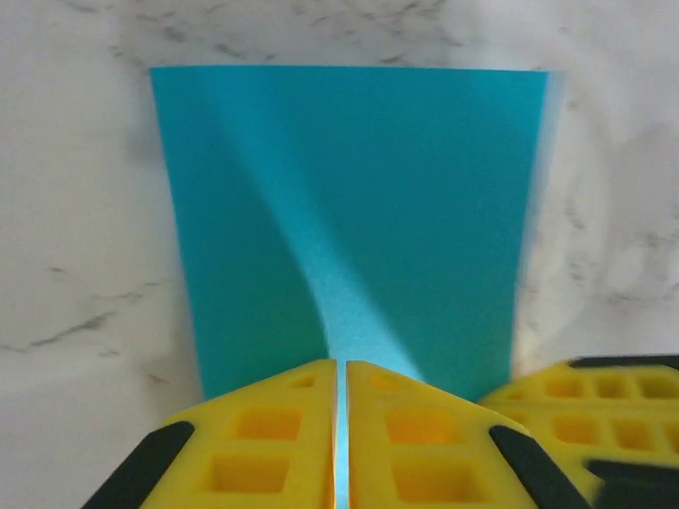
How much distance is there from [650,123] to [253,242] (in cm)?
16.1

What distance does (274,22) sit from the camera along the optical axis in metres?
0.077

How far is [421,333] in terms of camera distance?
0.371 feet

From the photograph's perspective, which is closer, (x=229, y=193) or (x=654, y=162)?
(x=229, y=193)

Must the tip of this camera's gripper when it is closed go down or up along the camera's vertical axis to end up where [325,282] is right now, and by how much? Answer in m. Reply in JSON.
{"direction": "up", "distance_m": 0.023}

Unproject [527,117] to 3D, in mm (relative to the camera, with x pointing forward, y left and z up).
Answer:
(118, -54, 39)

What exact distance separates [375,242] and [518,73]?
6.3 centimetres

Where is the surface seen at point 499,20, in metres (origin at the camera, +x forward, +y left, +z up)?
(0.106, -0.042, 0.060)

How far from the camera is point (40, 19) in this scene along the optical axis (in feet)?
0.197

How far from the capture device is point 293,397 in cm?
7.2

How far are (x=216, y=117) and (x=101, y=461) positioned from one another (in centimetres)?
6.7

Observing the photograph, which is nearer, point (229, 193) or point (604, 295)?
point (229, 193)

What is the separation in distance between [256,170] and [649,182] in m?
0.164

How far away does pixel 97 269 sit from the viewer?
70mm

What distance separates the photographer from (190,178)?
0.244 ft

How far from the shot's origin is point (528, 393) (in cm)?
12.6

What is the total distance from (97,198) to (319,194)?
0.042 meters

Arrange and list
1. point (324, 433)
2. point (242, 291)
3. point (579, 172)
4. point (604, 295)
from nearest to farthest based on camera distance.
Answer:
point (324, 433) → point (242, 291) → point (579, 172) → point (604, 295)

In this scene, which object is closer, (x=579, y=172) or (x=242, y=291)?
(x=242, y=291)

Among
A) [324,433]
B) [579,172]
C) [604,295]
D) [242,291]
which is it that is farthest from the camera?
[604,295]

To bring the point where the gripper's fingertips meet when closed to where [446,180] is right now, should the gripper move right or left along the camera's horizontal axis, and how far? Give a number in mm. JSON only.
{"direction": "right", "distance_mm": 27}

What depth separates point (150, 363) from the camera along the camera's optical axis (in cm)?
7.7

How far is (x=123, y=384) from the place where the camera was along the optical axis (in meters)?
0.076

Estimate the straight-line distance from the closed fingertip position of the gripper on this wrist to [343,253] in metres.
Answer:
0.029

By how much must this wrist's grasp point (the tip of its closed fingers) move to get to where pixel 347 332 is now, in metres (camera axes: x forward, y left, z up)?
(0.005, -0.001, 0.010)

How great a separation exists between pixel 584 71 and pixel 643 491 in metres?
0.116

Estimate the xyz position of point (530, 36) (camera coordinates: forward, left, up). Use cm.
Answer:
(11.3, -5.3, 6.0)
